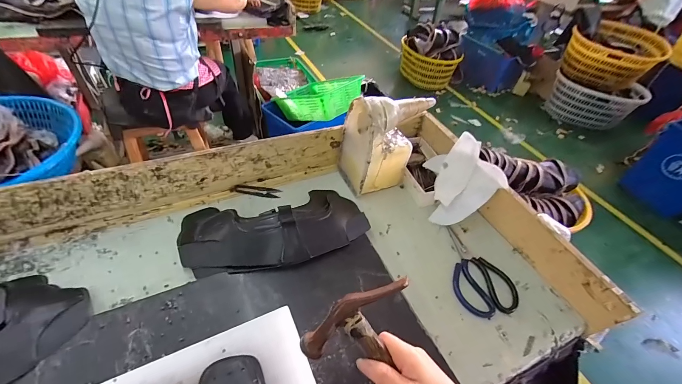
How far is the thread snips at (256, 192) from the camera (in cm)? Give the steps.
Opposite edges: (231, 190), (280, 197)
Physical size ≈ 10.7 cm
Apparent size = √((280 − 231)² + (197 − 190)²) = 49 px
Focal length ≈ 290 px
Depth = focal length × physical size / apparent size = 290 × 10.7 / 49 = 63.3 cm
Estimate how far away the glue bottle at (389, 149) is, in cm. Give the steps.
Opposite edges: (401, 99), (358, 195)
Physical size ≈ 22.8 cm
Apparent size = √((401 − 358)² + (195 − 99)²) = 105 px
Depth = focal length × physical size / apparent size = 290 × 22.8 / 105 = 63.0 cm
